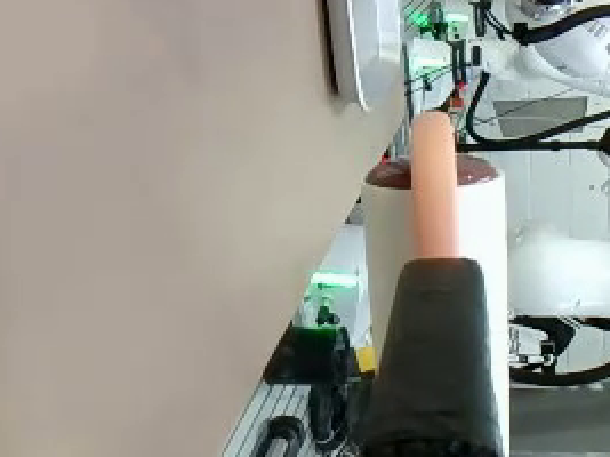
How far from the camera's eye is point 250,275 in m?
0.62

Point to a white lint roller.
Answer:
(480, 247)

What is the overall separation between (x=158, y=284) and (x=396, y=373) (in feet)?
1.21

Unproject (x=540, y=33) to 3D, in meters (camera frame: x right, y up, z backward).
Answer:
(0.302, 0.261, -1.039)

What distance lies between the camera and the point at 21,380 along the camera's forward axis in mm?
343

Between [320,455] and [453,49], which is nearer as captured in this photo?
[320,455]

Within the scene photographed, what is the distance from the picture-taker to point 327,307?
1171 mm

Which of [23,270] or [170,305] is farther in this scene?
[170,305]

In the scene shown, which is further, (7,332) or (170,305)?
(170,305)

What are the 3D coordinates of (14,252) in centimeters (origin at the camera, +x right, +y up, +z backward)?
(-12.5, -0.8, -34.2)

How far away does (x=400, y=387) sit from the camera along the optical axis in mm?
113

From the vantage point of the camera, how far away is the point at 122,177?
1.426 ft

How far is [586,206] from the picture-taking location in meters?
3.91

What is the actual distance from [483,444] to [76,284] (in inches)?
12.53

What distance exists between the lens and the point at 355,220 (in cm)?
117.6

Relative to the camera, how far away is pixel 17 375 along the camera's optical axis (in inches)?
13.36

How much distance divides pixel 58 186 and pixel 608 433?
160.75 inches

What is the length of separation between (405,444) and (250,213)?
0.52 meters
